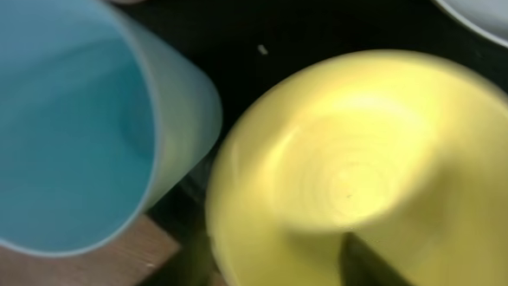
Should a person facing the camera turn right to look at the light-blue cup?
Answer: Yes
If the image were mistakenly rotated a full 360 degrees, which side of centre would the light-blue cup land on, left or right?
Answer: Left
